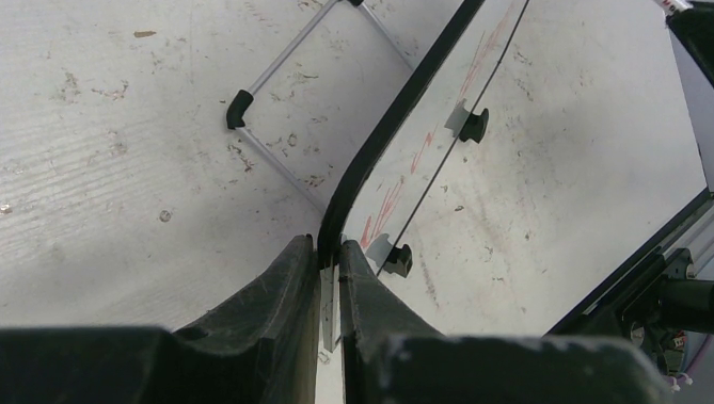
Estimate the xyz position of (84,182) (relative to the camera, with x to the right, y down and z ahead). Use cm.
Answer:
(-14.8, -1.0, 24.5)

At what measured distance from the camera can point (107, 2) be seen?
256mm

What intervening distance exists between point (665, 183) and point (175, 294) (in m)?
0.644

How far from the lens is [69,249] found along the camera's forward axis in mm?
239

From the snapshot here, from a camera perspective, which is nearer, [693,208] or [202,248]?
[202,248]

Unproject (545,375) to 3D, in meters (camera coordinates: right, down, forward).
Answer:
(0.013, 0.012, 0.032)

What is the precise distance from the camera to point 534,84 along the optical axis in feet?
1.572

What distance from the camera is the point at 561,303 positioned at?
1.575 feet

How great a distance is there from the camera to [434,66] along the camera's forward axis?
0.137 m

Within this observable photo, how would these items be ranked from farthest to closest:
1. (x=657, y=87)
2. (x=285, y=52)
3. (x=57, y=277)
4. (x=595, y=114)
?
1. (x=657, y=87)
2. (x=595, y=114)
3. (x=285, y=52)
4. (x=57, y=277)

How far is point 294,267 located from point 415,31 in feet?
1.080

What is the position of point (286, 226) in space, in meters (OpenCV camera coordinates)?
(-0.048, 0.016, 0.311)

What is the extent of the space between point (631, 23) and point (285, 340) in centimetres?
70.2

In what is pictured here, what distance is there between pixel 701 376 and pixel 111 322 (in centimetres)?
73.9

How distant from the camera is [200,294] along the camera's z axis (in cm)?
27.5

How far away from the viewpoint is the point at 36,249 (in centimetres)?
23.0

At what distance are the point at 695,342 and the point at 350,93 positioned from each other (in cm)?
61.3

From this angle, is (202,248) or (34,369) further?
(202,248)

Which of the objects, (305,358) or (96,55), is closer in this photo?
(305,358)

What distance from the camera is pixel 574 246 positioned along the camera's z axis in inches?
19.68

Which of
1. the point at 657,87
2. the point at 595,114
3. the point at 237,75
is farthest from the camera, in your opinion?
the point at 657,87

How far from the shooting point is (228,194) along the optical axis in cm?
29.0

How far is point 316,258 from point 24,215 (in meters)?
0.187
